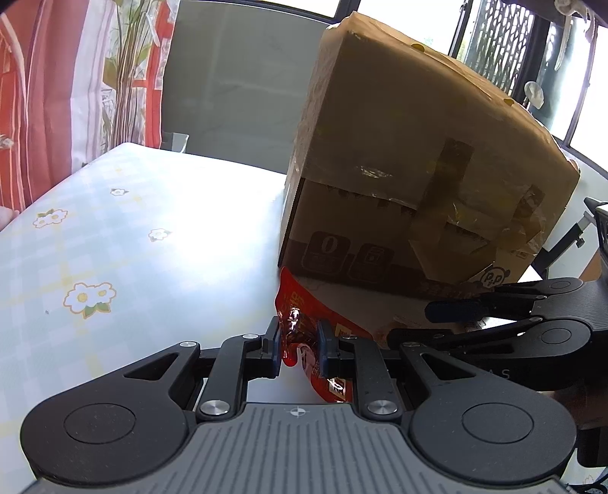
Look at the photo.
[request] Let me know the depth of point (322, 148).
[reply] Estimated at 20.0 centimetres.
[request] Which is farther away in this picture, point (391, 461) or point (387, 380)?
[reply] That's point (387, 380).
[request] Which is the more distant of point (528, 361) and point (188, 57)?
[reply] Point (188, 57) is farther.
[request] Which is further off, point (63, 231) or point (466, 60)?
[reply] The farther one is point (466, 60).
